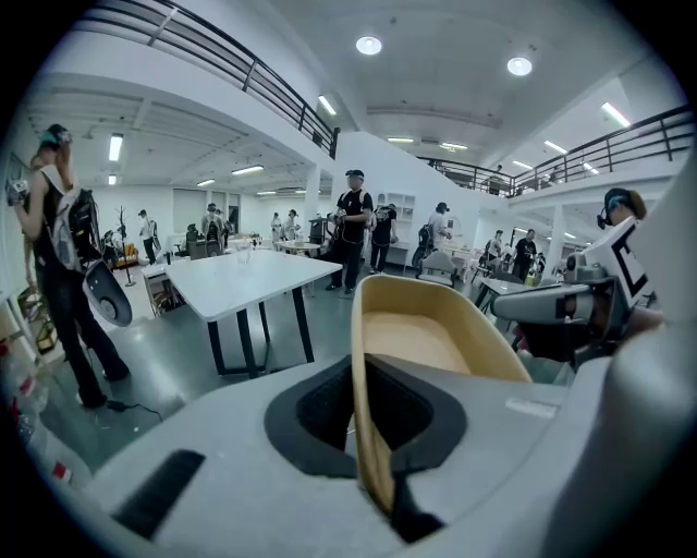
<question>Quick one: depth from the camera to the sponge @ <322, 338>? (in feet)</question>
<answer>not visible</answer>
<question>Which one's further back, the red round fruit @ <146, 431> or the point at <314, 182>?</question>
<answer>not in this picture</answer>
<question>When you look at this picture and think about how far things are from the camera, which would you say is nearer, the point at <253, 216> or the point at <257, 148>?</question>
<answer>the point at <257, 148></answer>
